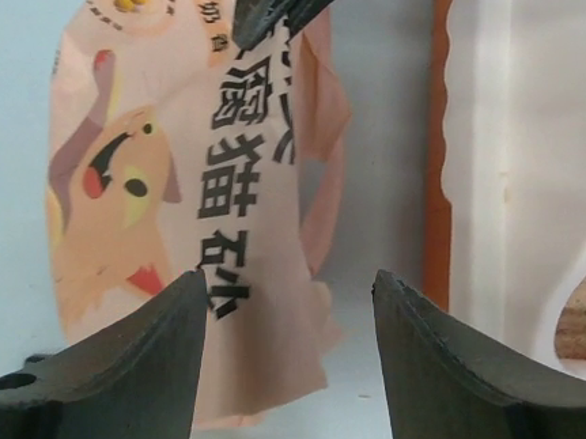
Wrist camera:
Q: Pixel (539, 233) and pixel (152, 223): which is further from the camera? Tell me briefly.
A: Farther: pixel (539, 233)
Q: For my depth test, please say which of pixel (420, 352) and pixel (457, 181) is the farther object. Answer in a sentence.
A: Pixel (457, 181) is farther.
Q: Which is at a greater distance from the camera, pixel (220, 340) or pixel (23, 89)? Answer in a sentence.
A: Pixel (23, 89) is more distant.
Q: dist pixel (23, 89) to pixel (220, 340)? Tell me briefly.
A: About 22 cm apart.
